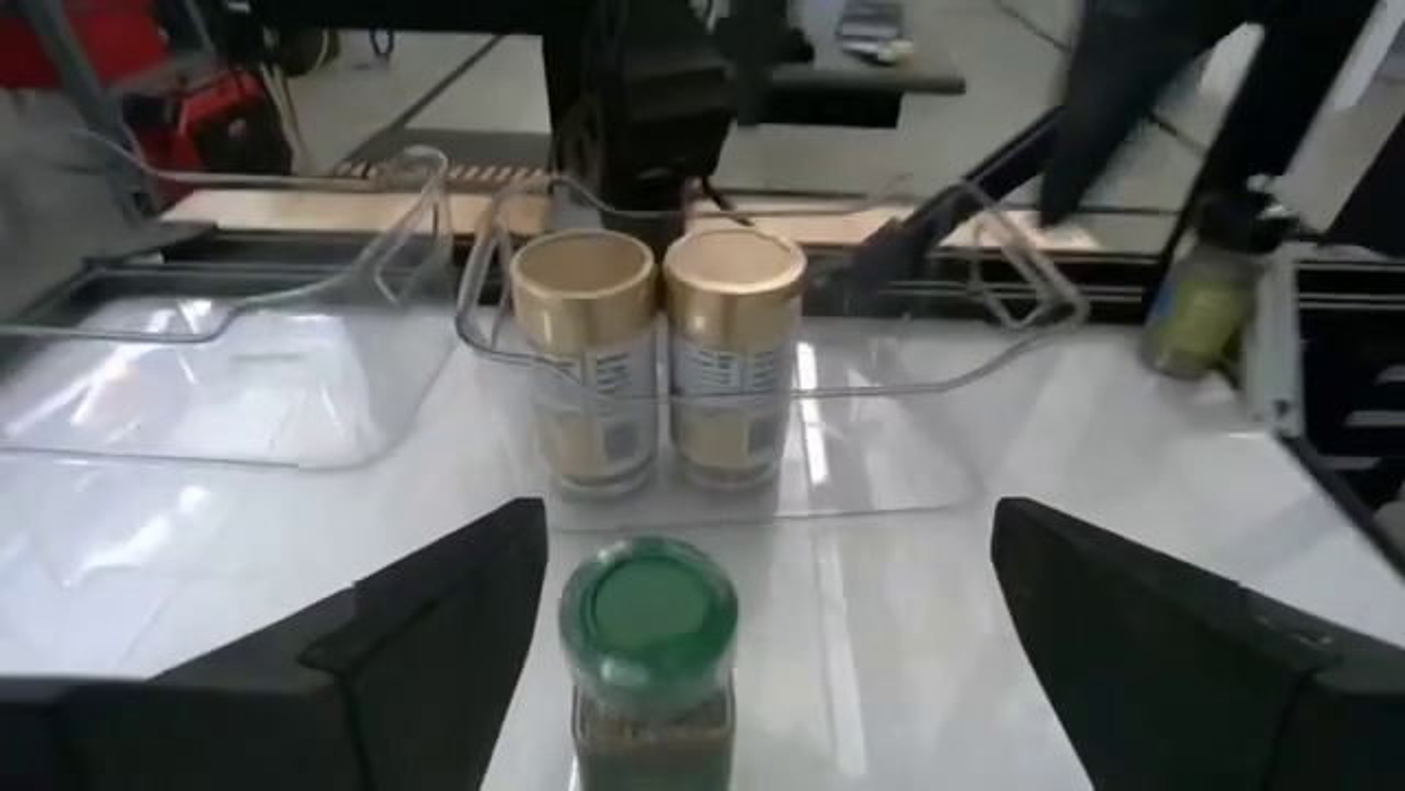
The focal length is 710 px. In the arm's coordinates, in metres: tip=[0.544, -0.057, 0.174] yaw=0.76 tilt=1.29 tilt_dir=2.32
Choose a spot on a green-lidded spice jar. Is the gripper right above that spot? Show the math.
Green-lidded spice jar: at (646, 625)
Where the gripper would land: below the image
Gap right in the image ≈ -0.023 m
Gap up in the image ≈ 0.028 m
Image right, in the arm's axes = (cos(yaw), sin(yaw)) = (cos(0.76), sin(0.76)) = (0.725, 0.689)
Image up, in the arm's axes = (-sin(yaw), cos(yaw)) = (-0.689, 0.725)
Move = gap right * image right + gap up * image up = -0.023 * (0.725, 0.689) + 0.028 * (-0.689, 0.725) = (-0.036, 0.004) m
Target = tip + move = (0.544, -0.057) + (-0.036, 0.004) = (0.508, -0.053) m
Distance to move = sqrt((-0.036)^2 + 0.004^2) = 0.036 m
Lined up (within 0.02 m)? 0.036 >= 0.02, so no
